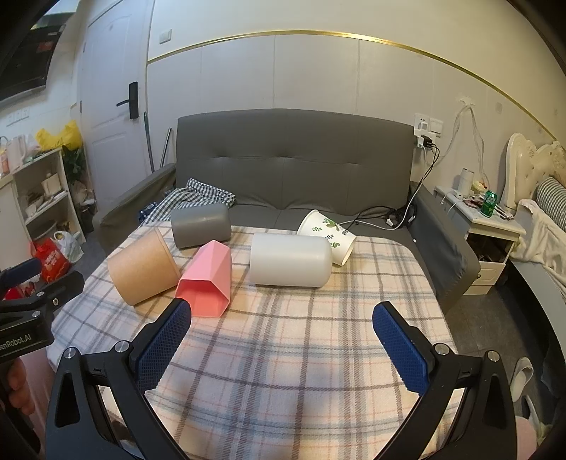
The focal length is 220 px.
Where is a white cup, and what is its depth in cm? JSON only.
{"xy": [315, 224], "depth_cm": 33.2}
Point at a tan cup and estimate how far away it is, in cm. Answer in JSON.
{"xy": [144, 269], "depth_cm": 23.2}
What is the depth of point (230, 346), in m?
0.217
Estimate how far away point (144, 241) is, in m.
0.246
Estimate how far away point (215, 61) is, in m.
0.804
